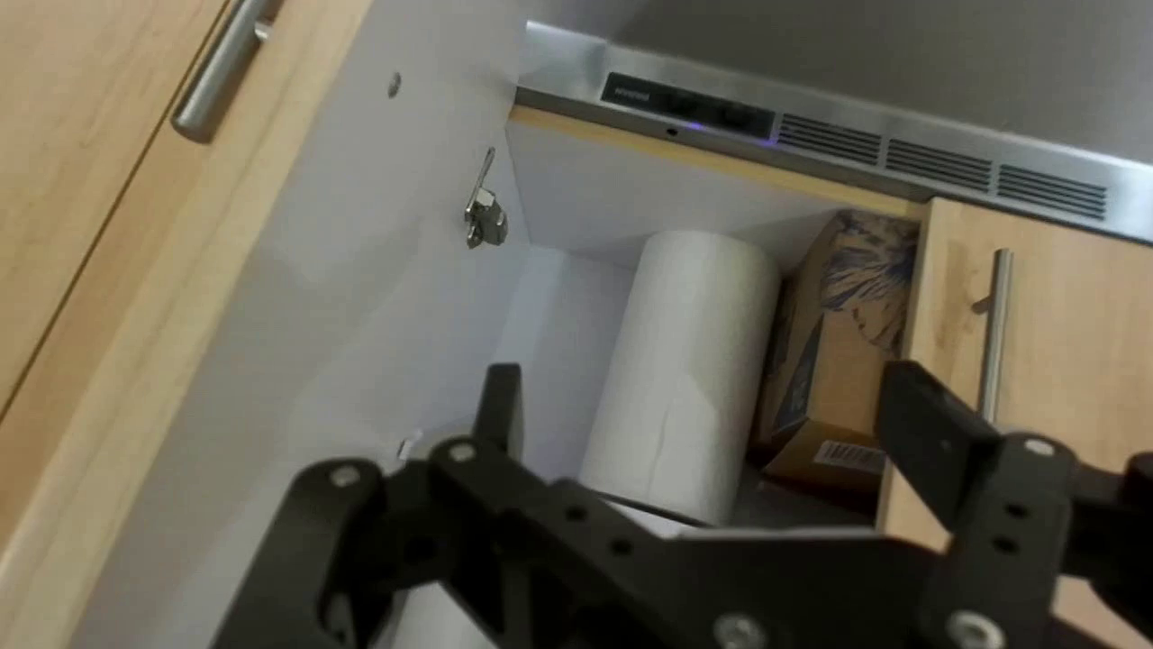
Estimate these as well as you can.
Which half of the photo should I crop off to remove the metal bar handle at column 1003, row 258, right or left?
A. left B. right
B.
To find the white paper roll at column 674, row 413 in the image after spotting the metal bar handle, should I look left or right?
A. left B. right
A.
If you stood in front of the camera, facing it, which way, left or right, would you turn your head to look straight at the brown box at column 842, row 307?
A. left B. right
A.
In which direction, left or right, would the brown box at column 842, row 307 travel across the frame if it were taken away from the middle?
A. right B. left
A.
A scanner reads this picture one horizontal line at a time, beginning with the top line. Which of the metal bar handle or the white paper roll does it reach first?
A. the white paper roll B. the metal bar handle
B.
